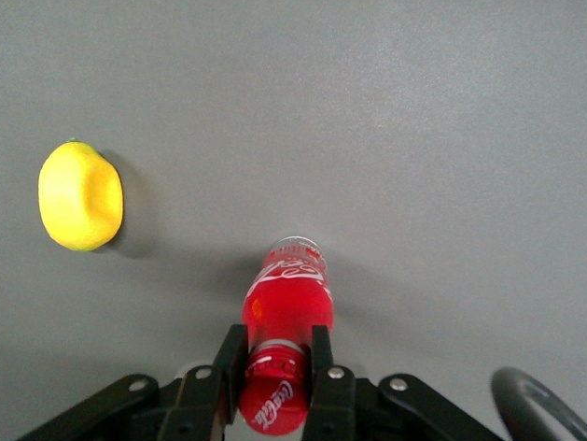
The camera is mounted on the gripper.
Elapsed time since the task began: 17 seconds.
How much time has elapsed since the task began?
17 seconds.
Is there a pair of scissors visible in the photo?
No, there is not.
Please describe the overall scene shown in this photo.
A black robotic gripper holds a red Coca-Cola bottle by its capped end above a plain grey surface. A yellow lemon-like fruit rests on the surface to the upper left of the bottle. Part of a dark, curved cable is visible in the lower right corner.
What's the distance between the fruit @ column 79, row 195 and pixel column 406, row 89, in centimetres? Round it. Digits only.
26
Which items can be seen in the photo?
A yellow fruit, a red bottle, a black gripper and a dark cable.
